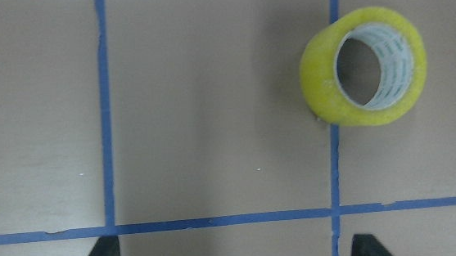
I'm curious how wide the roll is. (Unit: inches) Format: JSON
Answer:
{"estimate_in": 4.7}
